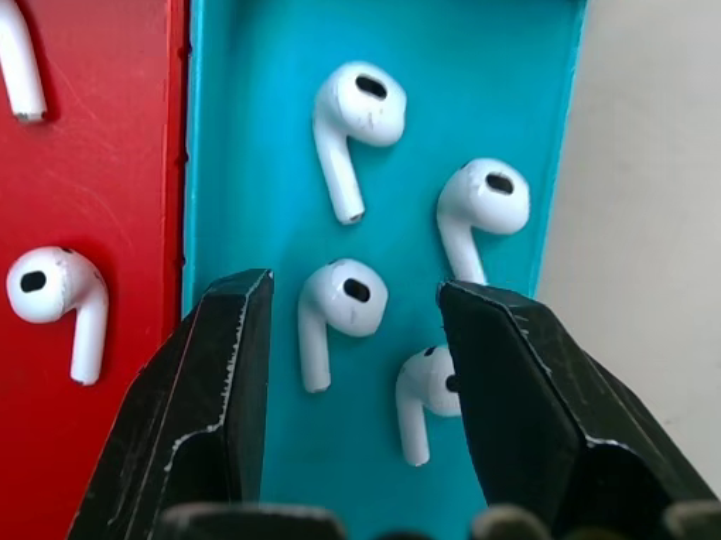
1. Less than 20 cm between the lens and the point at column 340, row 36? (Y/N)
Y
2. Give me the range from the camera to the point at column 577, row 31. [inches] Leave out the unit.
4
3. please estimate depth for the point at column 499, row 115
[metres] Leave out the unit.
0.12
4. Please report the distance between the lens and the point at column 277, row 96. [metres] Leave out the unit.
0.11
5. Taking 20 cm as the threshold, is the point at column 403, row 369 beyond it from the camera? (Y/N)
N
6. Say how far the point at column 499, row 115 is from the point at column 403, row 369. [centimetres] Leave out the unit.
6
